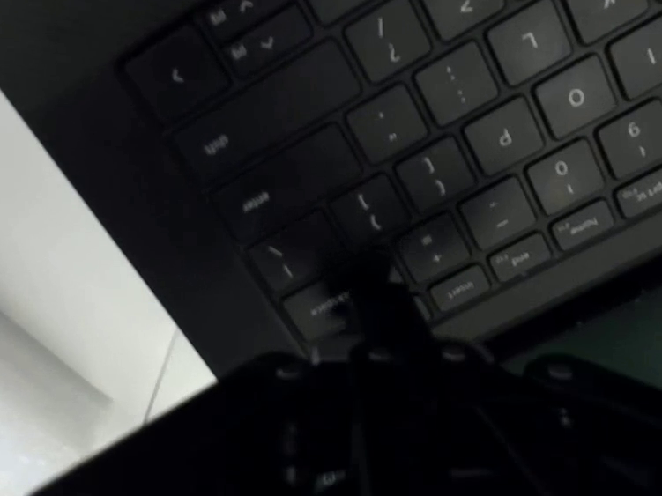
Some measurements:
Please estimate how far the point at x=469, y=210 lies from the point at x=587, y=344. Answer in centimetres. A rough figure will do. The distance is about 6 centimetres.
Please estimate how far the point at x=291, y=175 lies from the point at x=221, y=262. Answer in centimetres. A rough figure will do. The distance is about 3 centimetres.
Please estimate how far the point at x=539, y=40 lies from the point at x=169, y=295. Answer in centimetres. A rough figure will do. The distance is about 11 centimetres.
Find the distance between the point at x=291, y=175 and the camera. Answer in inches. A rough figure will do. 6 inches or so.
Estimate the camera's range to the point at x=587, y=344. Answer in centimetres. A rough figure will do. Depth: 20 centimetres.
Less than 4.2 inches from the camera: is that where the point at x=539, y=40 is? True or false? false
